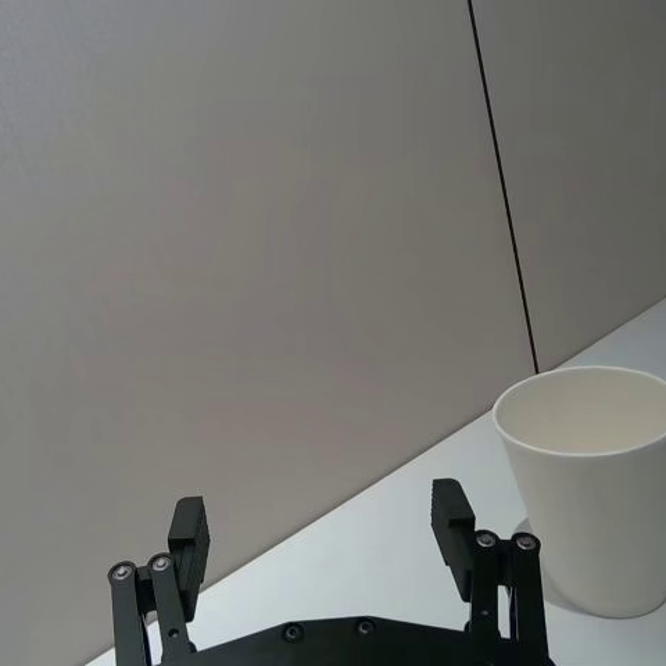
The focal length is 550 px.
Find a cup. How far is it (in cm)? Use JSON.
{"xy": [590, 436], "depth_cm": 31.2}
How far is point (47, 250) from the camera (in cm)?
31.3
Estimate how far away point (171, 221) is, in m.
0.344
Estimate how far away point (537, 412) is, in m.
0.314
